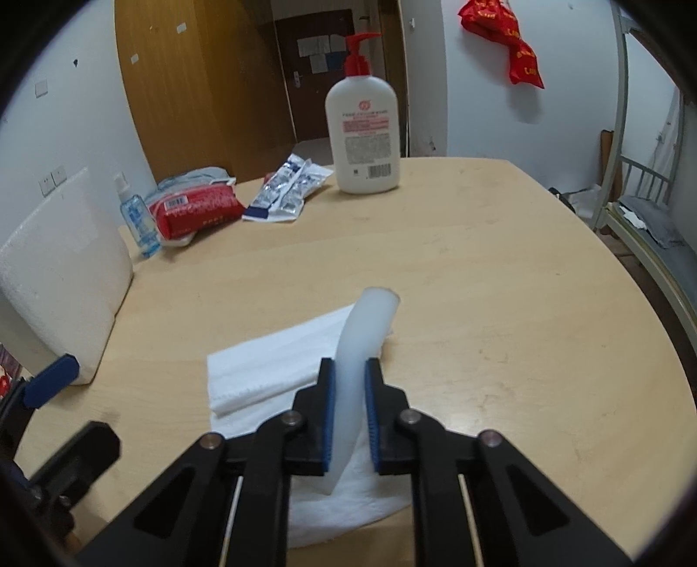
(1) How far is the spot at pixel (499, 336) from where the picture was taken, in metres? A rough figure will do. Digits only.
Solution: 0.16
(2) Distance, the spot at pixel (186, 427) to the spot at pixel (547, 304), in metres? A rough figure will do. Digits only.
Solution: 0.28
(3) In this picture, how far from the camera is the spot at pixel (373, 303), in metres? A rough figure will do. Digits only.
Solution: 0.14
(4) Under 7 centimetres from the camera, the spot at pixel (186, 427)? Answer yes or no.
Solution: no
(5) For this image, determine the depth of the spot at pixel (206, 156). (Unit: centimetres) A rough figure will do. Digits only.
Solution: 129
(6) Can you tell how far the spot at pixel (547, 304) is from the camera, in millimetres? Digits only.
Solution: 170
